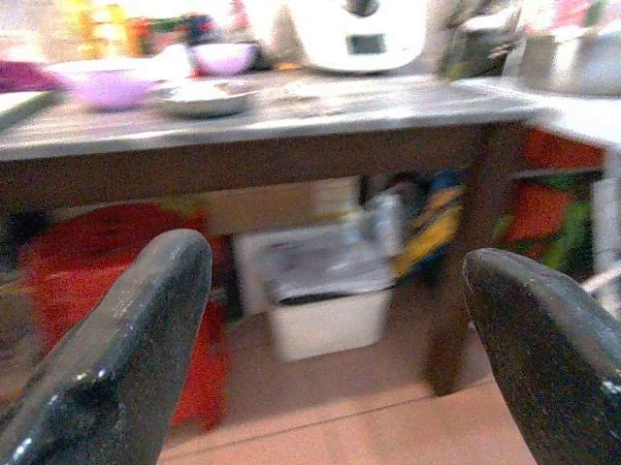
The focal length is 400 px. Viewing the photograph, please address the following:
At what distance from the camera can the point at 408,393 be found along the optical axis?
1004 mm

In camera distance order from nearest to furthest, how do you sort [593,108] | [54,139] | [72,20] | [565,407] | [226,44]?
[565,407]
[54,139]
[593,108]
[72,20]
[226,44]

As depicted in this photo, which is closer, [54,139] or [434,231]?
[54,139]

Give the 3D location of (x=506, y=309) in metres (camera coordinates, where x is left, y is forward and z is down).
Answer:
(-0.040, 0.082, 0.016)

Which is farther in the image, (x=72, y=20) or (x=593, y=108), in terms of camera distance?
(x=72, y=20)

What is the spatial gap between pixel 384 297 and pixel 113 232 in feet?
2.181

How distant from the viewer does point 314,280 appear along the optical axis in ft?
3.208

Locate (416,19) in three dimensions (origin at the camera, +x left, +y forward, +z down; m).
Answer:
(-0.238, 0.929, -0.500)

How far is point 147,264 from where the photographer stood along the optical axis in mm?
77

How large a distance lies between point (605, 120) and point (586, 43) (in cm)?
17.1

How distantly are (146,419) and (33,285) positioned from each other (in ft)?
2.897

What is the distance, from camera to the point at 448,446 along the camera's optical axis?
886 millimetres

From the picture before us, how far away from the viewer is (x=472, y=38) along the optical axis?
1.025 metres

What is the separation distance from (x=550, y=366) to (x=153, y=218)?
890 mm

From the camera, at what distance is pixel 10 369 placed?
945 mm

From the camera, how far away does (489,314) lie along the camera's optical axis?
8.9cm

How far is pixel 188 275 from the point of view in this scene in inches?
3.31

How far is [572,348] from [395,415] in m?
0.998

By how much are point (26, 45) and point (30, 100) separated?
0.404m

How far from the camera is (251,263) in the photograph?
1.146m

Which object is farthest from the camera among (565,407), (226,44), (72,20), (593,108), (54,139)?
(226,44)

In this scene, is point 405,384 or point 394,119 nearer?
point 394,119

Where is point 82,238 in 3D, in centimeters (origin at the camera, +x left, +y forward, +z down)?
(48.5, 81.8, 1.6)
